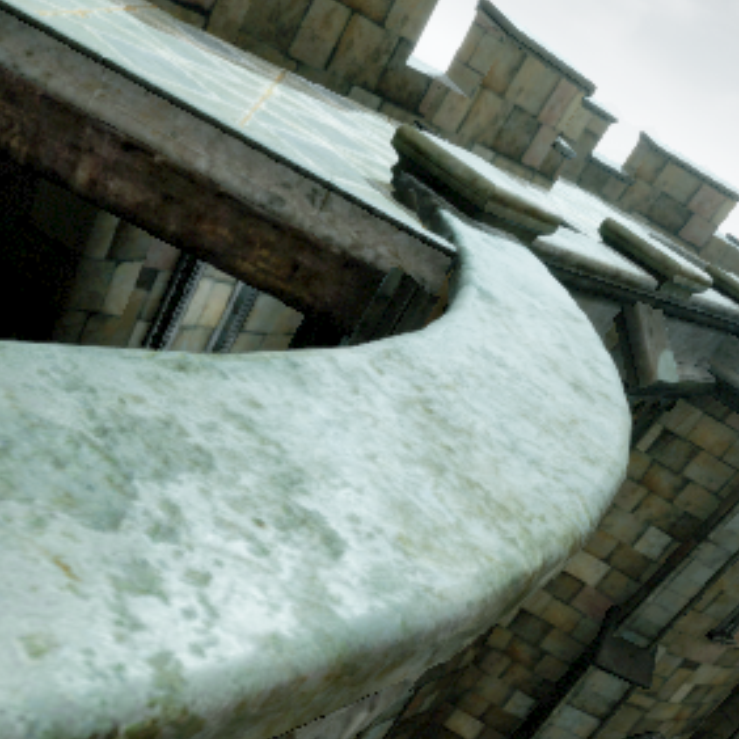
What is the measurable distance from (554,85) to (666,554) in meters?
6.72

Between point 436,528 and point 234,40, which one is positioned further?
point 234,40

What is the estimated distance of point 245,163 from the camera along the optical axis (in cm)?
446

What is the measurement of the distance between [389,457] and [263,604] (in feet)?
2.36

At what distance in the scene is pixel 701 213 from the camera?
19860 millimetres

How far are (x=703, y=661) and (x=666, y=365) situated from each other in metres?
7.16

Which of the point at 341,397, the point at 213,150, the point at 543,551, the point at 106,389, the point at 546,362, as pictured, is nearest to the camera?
the point at 106,389

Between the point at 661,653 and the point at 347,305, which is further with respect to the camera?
the point at 661,653

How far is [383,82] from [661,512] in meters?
7.00

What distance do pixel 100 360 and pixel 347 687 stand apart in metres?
0.77

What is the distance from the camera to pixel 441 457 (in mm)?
2020

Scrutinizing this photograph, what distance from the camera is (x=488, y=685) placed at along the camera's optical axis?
526 inches

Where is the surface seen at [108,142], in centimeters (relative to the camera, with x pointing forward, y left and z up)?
(436, 133, 111)

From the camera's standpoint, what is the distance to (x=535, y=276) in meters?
5.06

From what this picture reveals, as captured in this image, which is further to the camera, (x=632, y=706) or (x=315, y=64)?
(x=632, y=706)

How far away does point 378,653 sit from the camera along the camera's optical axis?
1.28m

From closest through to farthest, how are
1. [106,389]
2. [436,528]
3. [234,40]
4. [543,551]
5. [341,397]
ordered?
[106,389], [436,528], [543,551], [341,397], [234,40]

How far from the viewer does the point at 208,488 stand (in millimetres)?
1379

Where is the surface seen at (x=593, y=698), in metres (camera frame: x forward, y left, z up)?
(12.67, -3.46, -5.13)

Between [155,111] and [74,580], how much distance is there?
3.73 metres

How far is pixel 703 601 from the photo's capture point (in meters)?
12.8

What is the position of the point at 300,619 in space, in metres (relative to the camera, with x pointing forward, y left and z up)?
(1.20, 0.10, -0.37)

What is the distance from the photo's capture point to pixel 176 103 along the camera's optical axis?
14.3 ft
